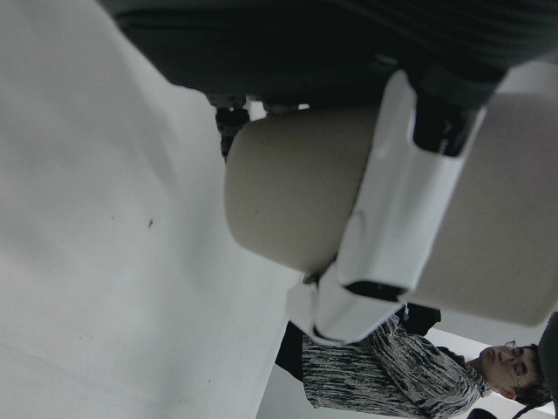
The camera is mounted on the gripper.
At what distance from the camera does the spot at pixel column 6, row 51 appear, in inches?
The z-distance from the camera to the spot at pixel column 6, row 51 is 7.2in.
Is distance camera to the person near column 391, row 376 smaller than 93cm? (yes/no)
no
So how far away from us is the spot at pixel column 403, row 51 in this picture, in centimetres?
In this image, the depth of the spot at pixel column 403, row 51 is roughly 7.5cm.
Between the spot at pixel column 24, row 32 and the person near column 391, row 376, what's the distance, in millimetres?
The real-world distance between the spot at pixel column 24, row 32 and the person near column 391, row 376 is approximately 1254mm.
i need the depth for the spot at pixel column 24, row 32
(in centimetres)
Looking through the camera, the spot at pixel column 24, row 32 is about 18.9cm away.
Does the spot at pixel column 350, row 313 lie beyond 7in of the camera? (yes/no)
no
